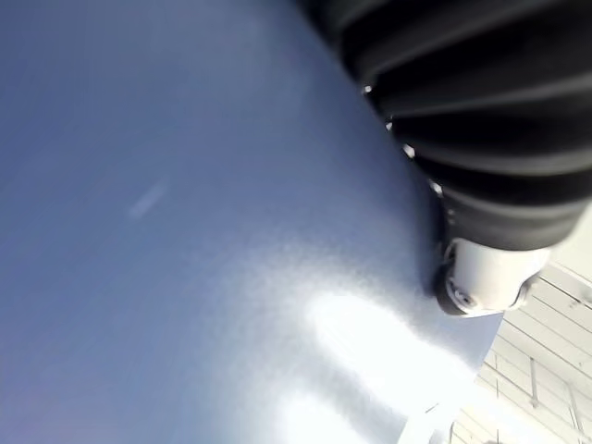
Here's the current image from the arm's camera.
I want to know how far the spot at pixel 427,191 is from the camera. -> about 9.8 cm
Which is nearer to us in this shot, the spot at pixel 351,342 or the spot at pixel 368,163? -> the spot at pixel 368,163
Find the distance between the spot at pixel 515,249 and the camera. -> about 8.5 cm
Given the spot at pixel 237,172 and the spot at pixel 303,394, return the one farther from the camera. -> the spot at pixel 303,394
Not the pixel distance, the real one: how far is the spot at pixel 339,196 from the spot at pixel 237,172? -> about 2.9 cm
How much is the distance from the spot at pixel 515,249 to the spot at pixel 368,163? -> about 5.2 cm
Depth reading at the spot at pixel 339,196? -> about 7.8 cm
